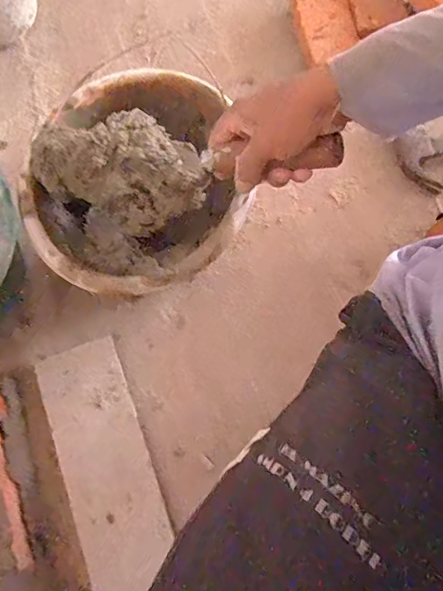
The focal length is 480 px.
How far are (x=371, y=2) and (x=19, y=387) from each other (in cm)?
73.3

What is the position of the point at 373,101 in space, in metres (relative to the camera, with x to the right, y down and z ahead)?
(0.118, -0.152, 0.360)

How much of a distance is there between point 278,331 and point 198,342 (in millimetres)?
106

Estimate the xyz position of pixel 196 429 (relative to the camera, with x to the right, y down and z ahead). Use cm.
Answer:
(-2.9, 15.8, 60.5)

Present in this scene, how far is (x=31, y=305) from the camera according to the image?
61.8 centimetres

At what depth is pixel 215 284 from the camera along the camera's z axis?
2.121 ft

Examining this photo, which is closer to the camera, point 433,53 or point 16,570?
point 433,53

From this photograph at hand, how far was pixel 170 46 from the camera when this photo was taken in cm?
73.0

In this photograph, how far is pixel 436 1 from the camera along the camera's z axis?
0.63 meters

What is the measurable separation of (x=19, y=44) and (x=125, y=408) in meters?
0.57

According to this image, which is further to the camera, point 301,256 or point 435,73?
point 301,256

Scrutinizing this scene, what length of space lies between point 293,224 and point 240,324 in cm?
15.8

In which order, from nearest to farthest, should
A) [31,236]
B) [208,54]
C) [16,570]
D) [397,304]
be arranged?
[397,304] → [31,236] → [16,570] → [208,54]

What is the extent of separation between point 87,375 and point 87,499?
137mm

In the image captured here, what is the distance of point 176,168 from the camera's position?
464 millimetres

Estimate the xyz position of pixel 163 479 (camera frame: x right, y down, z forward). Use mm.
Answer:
(-66, 209, 585)

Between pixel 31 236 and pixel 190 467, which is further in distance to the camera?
pixel 190 467

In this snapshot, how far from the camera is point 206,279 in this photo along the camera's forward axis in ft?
2.12

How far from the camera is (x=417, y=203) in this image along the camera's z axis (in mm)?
653

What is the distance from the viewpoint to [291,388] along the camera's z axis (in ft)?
2.05

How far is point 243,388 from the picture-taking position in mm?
623

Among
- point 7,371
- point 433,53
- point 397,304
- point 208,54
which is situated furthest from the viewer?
point 208,54

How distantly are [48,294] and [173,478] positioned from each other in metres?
0.27
